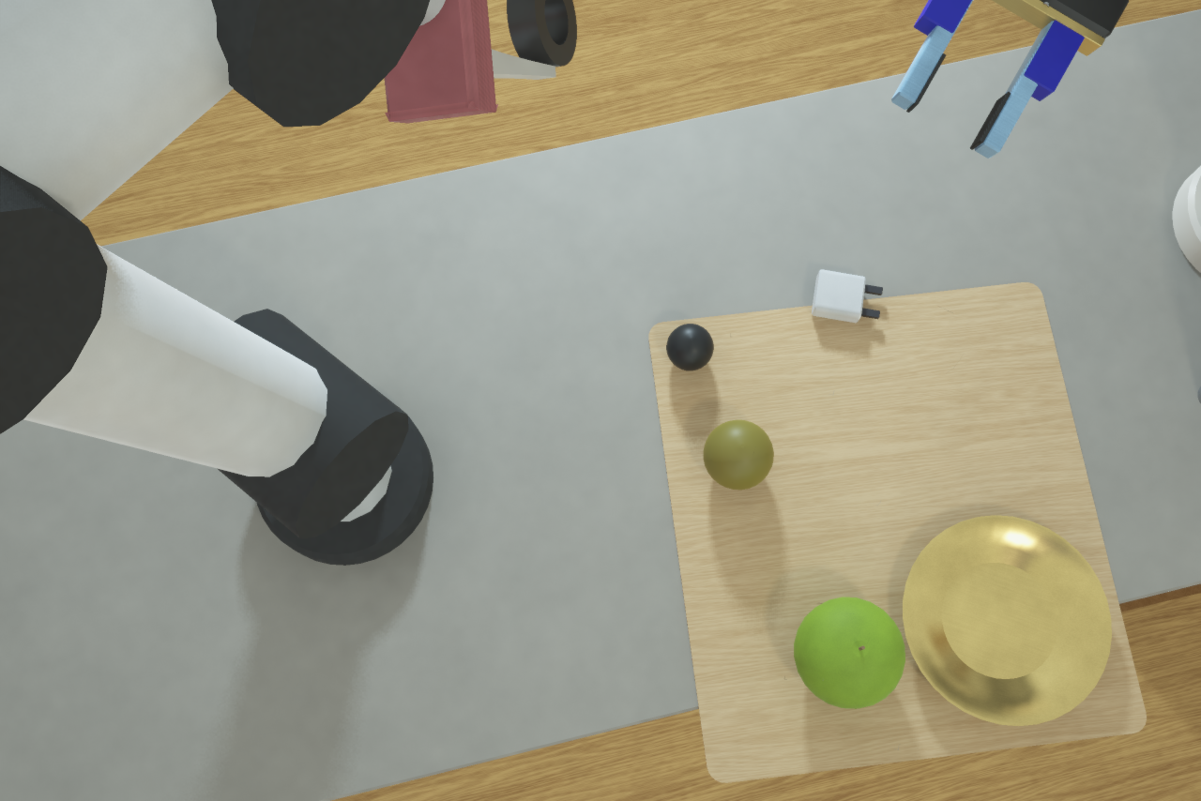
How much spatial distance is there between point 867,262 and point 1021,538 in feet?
0.883

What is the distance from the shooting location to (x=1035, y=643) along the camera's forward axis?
878 millimetres

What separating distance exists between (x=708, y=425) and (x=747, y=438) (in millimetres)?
66

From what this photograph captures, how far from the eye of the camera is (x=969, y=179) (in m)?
1.002

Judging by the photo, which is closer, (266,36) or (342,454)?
(266,36)

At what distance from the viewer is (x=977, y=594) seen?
0.889 meters

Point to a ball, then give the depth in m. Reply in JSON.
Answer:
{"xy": [690, 347], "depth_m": 0.914}

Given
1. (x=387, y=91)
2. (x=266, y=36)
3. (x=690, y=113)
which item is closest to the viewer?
(x=266, y=36)

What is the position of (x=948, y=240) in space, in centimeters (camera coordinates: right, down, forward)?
(30.8, -14.2, 98.5)

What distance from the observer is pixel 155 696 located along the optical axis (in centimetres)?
87.6

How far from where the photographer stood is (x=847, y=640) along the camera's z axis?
2.657 feet

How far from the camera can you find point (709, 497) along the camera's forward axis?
91.7 cm

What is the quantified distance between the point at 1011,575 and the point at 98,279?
737mm

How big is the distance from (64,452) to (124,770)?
266 mm

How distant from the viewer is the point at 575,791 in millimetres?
1715

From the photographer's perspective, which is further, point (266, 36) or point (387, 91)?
point (387, 91)

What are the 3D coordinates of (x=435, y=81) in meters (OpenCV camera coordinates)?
(-0.084, -0.162, 0.565)

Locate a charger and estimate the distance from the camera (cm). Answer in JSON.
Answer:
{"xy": [843, 296], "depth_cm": 94.7}

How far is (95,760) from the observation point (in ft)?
2.830
